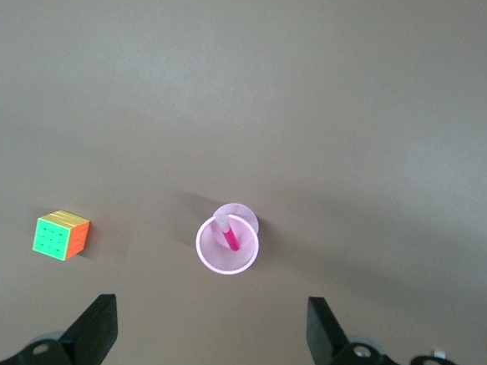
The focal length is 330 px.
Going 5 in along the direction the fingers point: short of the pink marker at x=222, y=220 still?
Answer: Yes.
